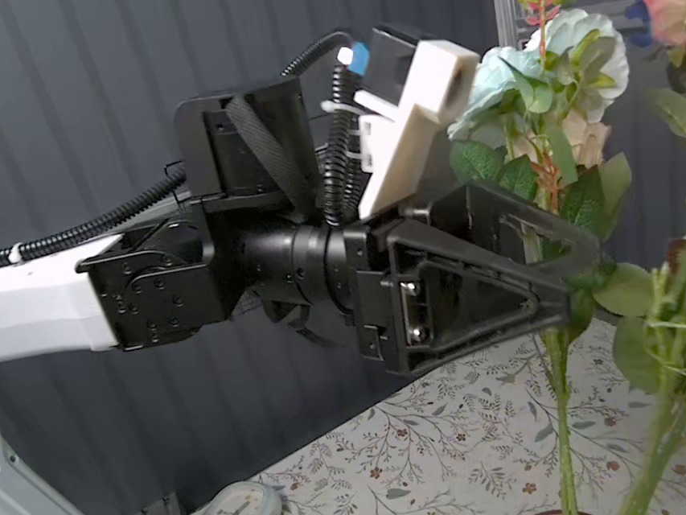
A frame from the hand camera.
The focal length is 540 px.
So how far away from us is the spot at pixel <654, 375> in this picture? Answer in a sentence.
The distance between the lens and the spot at pixel <654, 375> is 28.8 centimeters.
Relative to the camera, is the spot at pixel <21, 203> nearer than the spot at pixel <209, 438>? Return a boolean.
True
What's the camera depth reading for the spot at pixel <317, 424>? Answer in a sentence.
In camera coordinates, the spot at pixel <317, 424> has a depth of 90.8 centimeters.
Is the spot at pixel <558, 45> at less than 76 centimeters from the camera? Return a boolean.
True
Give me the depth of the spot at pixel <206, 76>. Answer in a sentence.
In this image, the depth of the spot at pixel <206, 76> is roughly 71.7 centimeters.
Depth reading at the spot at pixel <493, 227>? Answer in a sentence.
The depth of the spot at pixel <493, 227> is 29.8 centimeters.
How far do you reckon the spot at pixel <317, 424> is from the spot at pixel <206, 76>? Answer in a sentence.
Measured point to point, the spot at pixel <317, 424> and the spot at pixel <206, 76> are 52.8 centimeters apart.
